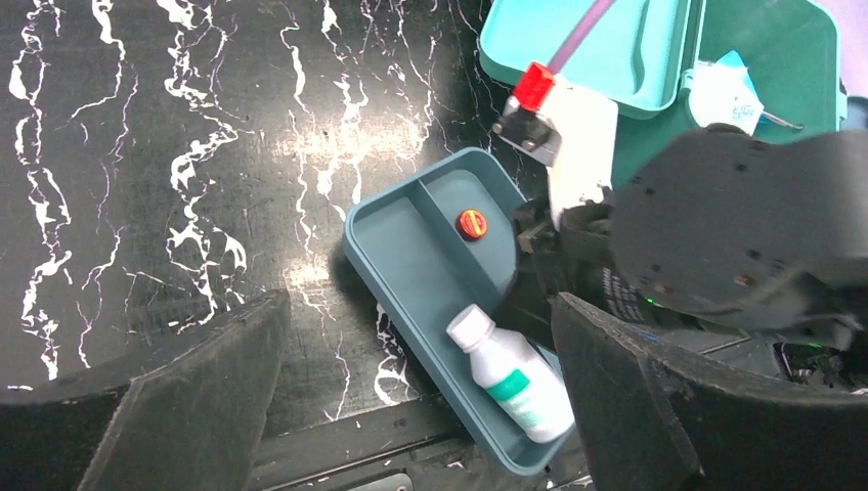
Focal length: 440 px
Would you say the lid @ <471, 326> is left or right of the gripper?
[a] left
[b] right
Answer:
[b]
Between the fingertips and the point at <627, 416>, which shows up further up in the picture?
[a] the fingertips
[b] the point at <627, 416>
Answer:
[a]
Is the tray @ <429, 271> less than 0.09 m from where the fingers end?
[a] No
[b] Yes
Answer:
[a]
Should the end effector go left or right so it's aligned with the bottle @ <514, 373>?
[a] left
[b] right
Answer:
[b]
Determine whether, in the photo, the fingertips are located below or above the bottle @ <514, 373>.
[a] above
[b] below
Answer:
[a]
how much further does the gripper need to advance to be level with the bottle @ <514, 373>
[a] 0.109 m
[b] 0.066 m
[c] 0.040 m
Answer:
[c]
